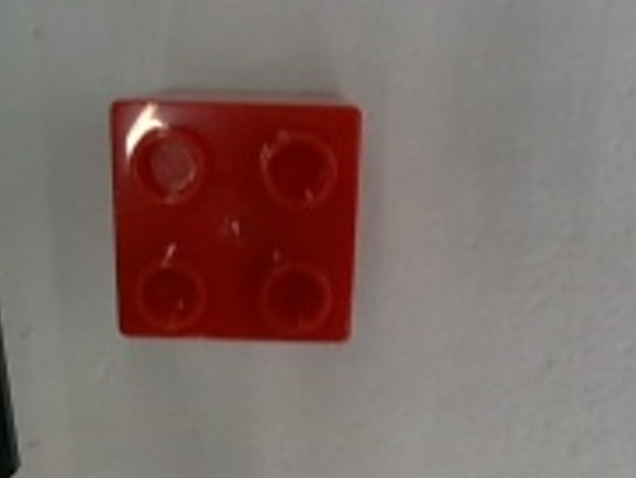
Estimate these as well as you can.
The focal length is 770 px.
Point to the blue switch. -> blue switch not visible
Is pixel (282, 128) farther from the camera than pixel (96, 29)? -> nope
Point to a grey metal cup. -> not in frame
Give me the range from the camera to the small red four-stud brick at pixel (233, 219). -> about 9.8 cm
